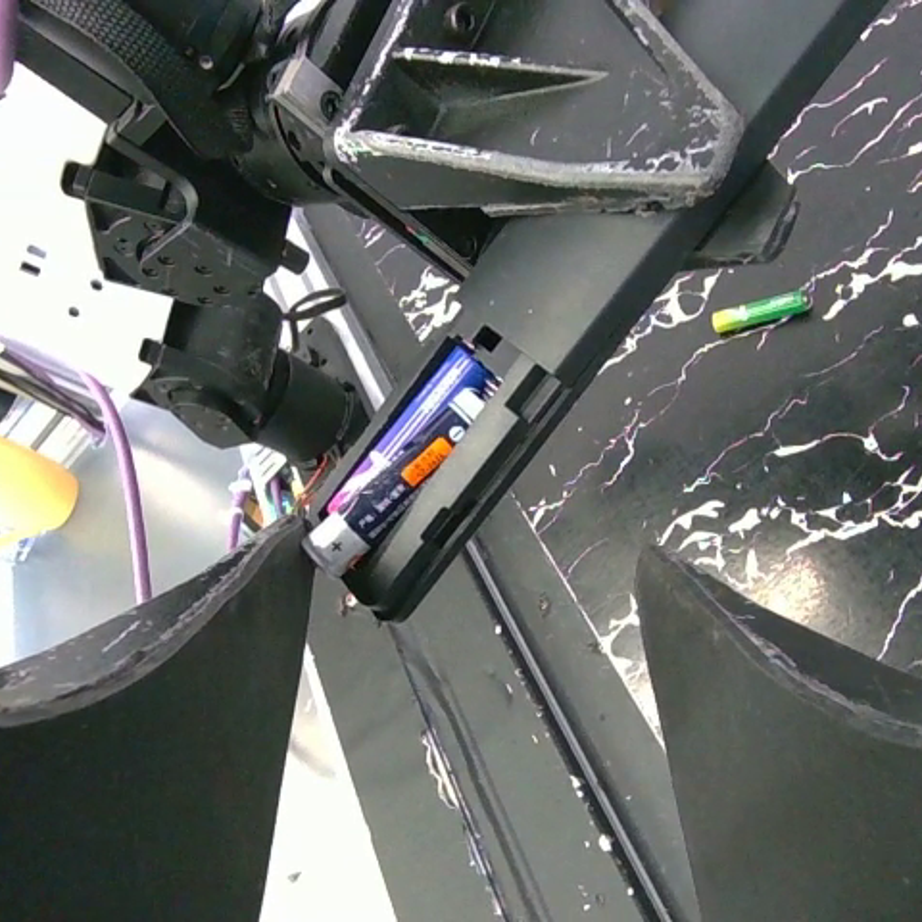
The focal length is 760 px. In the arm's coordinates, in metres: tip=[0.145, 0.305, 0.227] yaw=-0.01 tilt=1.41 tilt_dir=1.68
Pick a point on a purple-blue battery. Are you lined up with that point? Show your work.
Purple-blue battery: pixel (460, 373)
Going straight down, the gripper lands at: (469, 567)
Gap right in the picture ≈ 0.013 m
Gap up in the picture ≈ 0.029 m
Picture right, in the arm's axes = (cos(yaw), sin(yaw)) = (cos(-0.01), sin(-0.01)) = (1.000, -0.010)
Picture up, in the arm's axes = (-sin(yaw), cos(yaw)) = (0.010, 1.000)
Move = gap right * picture right + gap up * picture up = 0.013 * (1.000, -0.010) + 0.029 * (0.010, 1.000) = (0.013, 0.029) m
Goal = tip + move = (0.145, 0.305) + (0.013, 0.029) = (0.158, 0.334) m
Length of the move = sqrt(0.013^2 + 0.029^2) = 0.032 m
Lined up (within 0.02 m)? 0.032 >= 0.02, so no
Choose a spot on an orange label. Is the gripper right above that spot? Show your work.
Orange label: pixel (417, 471)
Going straight down, the gripper lands at: (469, 567)
Gap right in the picture ≈ 0.001 m
Gap up in the picture ≈ 0.013 m
Picture right, in the arm's axes = (cos(yaw), sin(yaw)) = (cos(-0.01), sin(-0.01)) = (1.000, -0.010)
Picture up, in the arm's axes = (-sin(yaw), cos(yaw)) = (0.010, 1.000)
Move = gap right * picture right + gap up * picture up = 0.001 * (1.000, -0.010) + 0.013 * (0.010, 1.000) = (0.001, 0.013) m
Goal = tip + move = (0.145, 0.305) + (0.001, 0.013) = (0.146, 0.318) m
Length of the move = sqrt(0.001^2 + 0.013^2) = 0.013 m
Lined up (within 0.02 m)? 0.013 < 0.02, so yes
